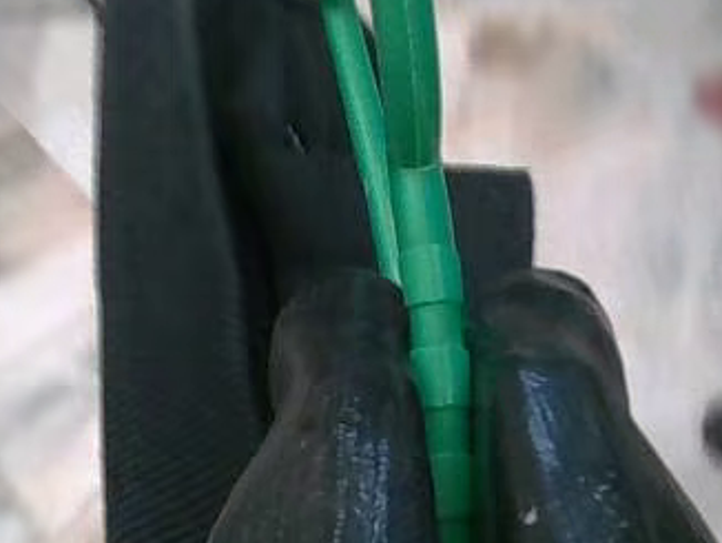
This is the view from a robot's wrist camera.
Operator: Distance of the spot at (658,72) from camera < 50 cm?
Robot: Nope
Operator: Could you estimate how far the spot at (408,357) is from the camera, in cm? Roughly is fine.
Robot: 8 cm
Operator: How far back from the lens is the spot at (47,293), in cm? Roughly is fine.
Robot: 106 cm
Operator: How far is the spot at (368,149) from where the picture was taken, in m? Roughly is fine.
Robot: 0.10 m
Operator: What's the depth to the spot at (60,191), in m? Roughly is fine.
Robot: 1.13 m
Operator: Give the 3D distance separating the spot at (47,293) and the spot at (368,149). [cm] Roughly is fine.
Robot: 103 cm
